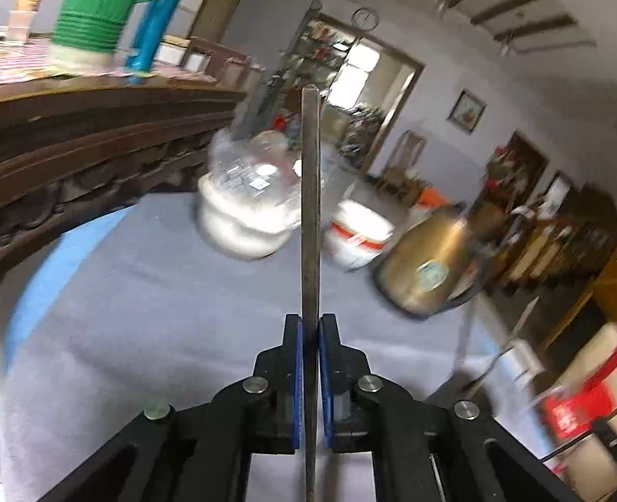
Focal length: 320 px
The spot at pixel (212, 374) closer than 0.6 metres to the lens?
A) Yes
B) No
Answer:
A
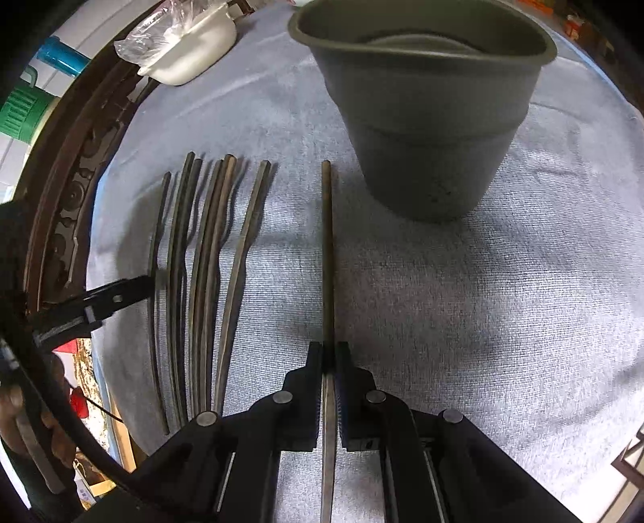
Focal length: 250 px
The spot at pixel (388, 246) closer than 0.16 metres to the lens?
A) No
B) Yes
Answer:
B
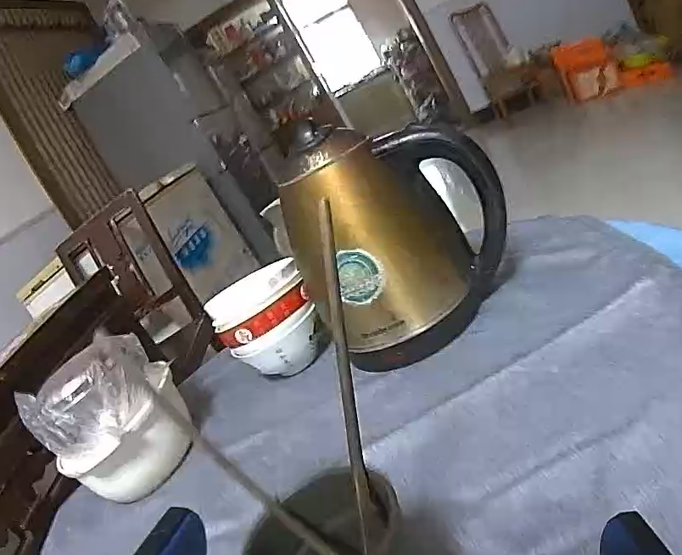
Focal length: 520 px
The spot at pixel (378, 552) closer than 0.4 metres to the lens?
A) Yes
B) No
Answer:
A
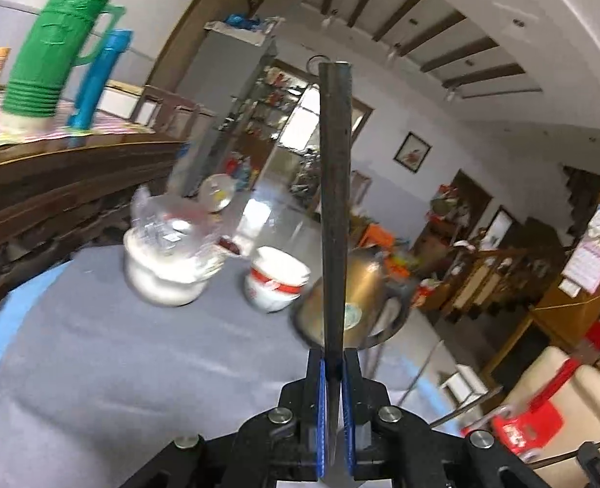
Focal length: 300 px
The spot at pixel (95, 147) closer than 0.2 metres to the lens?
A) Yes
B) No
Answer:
B
